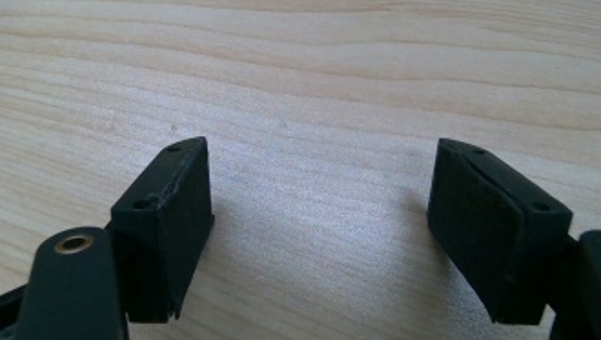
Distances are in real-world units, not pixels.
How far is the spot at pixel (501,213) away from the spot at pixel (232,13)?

That's roughly 4.5 inches.

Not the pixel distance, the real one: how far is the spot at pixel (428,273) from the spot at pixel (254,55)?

Somewhere around 3.5 inches.

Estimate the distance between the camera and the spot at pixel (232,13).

That's 5.6 inches.

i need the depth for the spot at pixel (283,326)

About 3.8 inches.

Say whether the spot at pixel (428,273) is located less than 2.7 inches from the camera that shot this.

no

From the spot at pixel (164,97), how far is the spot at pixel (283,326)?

approx 3.1 inches

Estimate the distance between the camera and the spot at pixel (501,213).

Around 2.8 inches.

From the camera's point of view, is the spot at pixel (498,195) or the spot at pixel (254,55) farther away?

The more distant is the spot at pixel (254,55).

